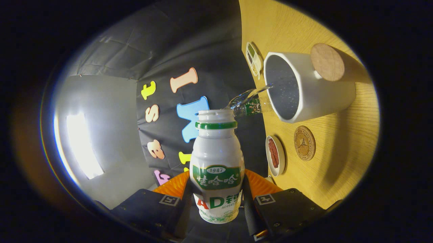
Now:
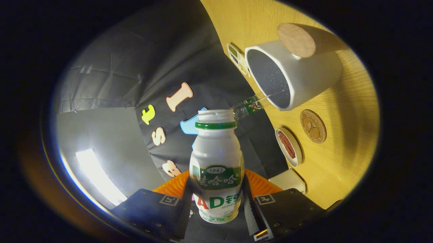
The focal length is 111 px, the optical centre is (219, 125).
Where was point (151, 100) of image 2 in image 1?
[155, 76]
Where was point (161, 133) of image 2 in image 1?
[155, 111]
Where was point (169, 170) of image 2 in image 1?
[152, 150]
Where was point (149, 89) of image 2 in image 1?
[156, 67]
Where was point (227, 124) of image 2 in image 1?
moved
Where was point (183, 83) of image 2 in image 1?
[191, 68]
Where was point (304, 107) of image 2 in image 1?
[302, 124]
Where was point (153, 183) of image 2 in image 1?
[134, 161]
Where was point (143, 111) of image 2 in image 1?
[144, 86]
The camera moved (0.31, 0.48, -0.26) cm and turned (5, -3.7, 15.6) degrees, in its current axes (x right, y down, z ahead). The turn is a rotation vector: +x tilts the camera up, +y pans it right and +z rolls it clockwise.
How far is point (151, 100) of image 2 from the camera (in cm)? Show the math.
In image 1: (155, 76)
Lens distortion: too large to triangulate
Depth ≈ 101.4 cm
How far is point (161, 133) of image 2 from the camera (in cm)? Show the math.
In image 1: (155, 111)
Lens distortion: too large to triangulate
Depth ≈ 101.6 cm
